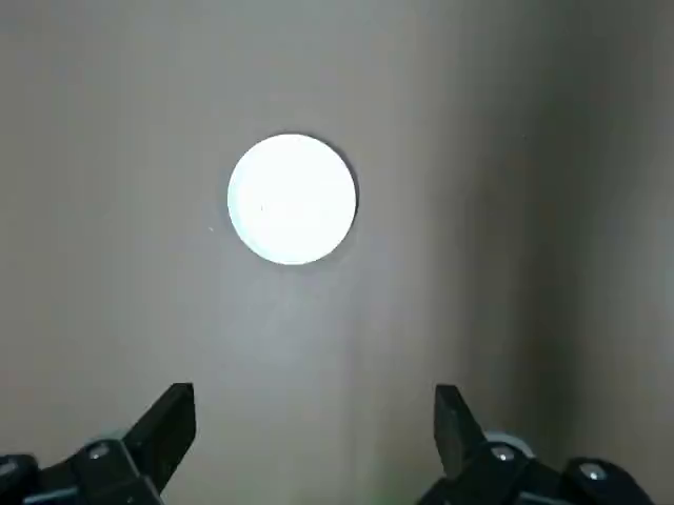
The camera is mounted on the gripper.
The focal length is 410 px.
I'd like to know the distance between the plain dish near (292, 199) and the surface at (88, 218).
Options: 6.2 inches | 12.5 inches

12.5 inches

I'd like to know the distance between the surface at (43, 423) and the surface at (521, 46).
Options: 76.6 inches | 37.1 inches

37.1 inches

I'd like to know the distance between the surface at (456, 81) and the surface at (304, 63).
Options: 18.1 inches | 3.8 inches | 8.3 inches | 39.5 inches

8.3 inches

